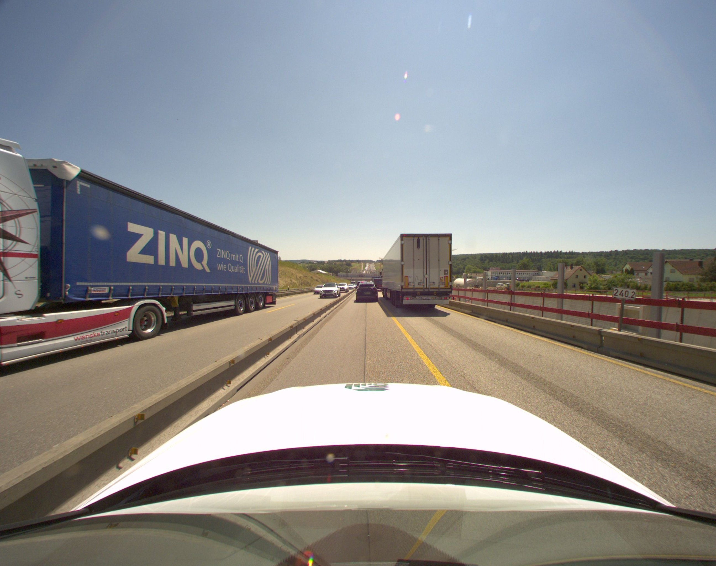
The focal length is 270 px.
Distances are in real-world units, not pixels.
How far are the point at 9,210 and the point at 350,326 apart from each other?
7.91 meters

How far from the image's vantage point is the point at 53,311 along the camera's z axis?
18.7 feet

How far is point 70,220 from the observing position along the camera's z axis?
5.61 m

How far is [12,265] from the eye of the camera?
4677 mm

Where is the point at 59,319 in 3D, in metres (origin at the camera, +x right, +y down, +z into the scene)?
(-6.07, 0.75, 5.36)

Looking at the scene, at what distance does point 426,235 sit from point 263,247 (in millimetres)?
9686

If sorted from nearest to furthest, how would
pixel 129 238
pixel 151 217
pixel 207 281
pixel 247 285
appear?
1. pixel 129 238
2. pixel 151 217
3. pixel 207 281
4. pixel 247 285

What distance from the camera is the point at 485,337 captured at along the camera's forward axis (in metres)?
7.35

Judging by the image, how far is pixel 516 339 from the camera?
7.02 meters

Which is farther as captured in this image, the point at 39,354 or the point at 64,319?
the point at 64,319

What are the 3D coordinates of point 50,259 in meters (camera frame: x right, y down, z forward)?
(-6.11, -0.41, 5.25)

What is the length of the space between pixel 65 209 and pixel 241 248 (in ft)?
26.0

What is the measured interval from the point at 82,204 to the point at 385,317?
9.79 metres

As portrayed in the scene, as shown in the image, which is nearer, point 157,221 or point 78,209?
point 78,209

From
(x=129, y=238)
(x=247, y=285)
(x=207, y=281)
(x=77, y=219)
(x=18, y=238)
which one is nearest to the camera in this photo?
(x=18, y=238)

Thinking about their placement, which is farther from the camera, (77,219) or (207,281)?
(207,281)

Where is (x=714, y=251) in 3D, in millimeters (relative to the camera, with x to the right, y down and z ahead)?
(75932, -6324, 57842)

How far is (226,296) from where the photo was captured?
1305 centimetres

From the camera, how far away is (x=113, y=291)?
21.3ft

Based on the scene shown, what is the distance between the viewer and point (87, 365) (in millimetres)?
5163

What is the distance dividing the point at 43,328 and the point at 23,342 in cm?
33

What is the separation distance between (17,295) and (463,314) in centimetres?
1343

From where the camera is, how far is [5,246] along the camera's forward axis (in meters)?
4.58
